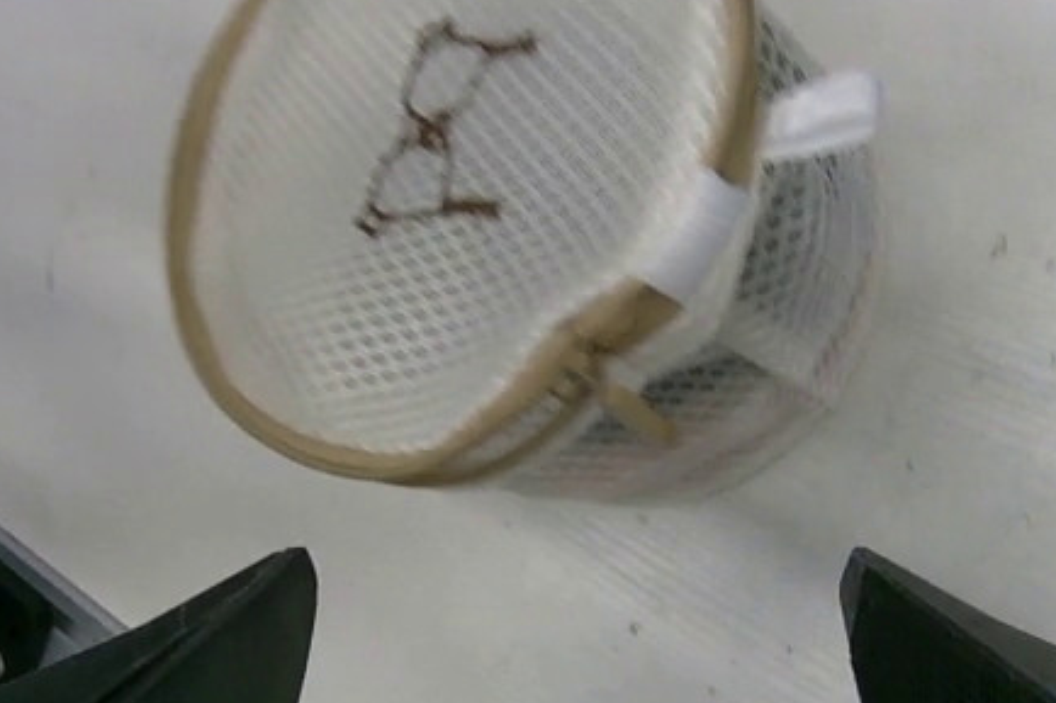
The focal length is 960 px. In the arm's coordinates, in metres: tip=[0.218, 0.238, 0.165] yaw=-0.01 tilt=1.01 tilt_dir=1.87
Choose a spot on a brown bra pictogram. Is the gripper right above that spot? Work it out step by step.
Brown bra pictogram: pixel (427, 130)
Going straight down, the gripper lands at: (798, 515)
Error right in the picture ≈ -0.055 m
Error up in the picture ≈ 0.088 m
Picture right, in the arm's axes = (cos(yaw), sin(yaw)) = (cos(-0.01), sin(-0.01)) = (1.000, -0.010)
Picture up, in the arm's axes = (-sin(yaw), cos(yaw)) = (0.010, 1.000)
Move = error right × picture right + error up × picture up = -0.055 × (1.000, -0.010) + 0.088 × (0.010, 1.000) = (-0.054, 0.089) m
New position = tip + move = (0.218, 0.238) + (-0.054, 0.089) = (0.164, 0.327) m
Length of the move = √((-0.054)² + 0.089²) = 0.104 m
Lined up (within 0.02 m)? 0.104 ≥ 0.02, so no
